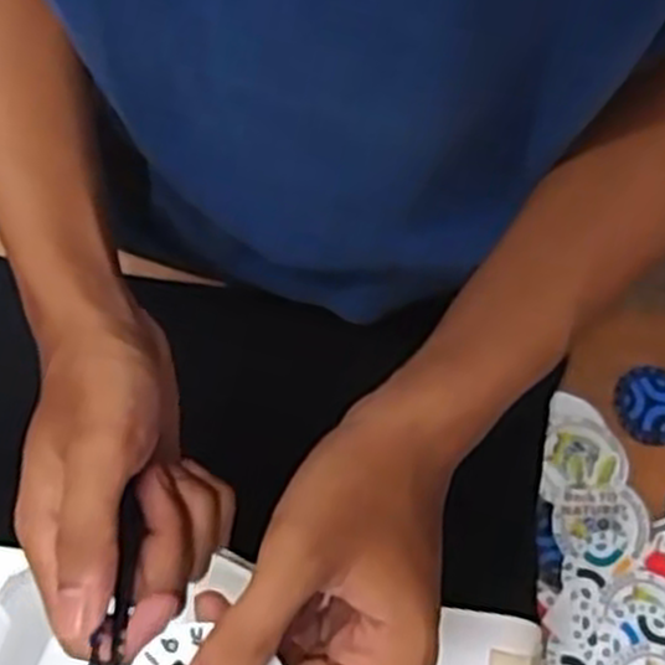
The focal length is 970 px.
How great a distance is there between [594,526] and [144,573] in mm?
406

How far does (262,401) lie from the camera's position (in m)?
0.637

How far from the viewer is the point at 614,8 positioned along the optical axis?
1.041 ft

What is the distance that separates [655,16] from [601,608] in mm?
465

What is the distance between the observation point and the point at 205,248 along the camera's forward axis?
61.6 cm

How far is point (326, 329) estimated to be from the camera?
0.647 m

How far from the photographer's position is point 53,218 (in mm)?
396

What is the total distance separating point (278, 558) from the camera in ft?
1.122

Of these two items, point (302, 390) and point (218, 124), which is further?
point (302, 390)

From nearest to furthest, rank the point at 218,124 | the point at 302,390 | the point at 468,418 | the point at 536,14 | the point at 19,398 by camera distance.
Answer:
the point at 536,14 < the point at 468,418 < the point at 218,124 < the point at 302,390 < the point at 19,398

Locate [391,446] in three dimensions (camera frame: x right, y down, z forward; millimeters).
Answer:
(22, 41, 361)

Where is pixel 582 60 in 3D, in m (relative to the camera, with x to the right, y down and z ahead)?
(0.090, -0.098, 0.345)

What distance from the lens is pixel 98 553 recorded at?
1.124ft

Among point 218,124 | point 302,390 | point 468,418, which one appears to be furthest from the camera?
point 302,390

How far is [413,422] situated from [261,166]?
14.1 cm

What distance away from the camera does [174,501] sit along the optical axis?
379mm

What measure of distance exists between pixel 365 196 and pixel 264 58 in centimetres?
9.6

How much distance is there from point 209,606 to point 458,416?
0.115 m

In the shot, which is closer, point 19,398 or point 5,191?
point 5,191

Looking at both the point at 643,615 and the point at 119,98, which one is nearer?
the point at 119,98

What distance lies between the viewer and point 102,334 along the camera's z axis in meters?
0.369

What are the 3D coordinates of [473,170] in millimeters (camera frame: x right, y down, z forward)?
(61, -70, 418)

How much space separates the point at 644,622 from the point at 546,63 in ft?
1.491
